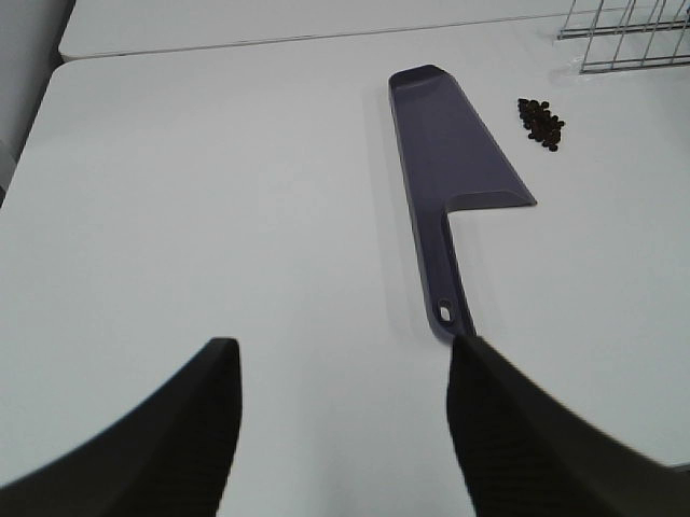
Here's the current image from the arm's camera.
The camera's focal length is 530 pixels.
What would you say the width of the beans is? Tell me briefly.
It's about 1.5 inches across.
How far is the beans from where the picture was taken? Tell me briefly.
Maybe 21.4 inches.
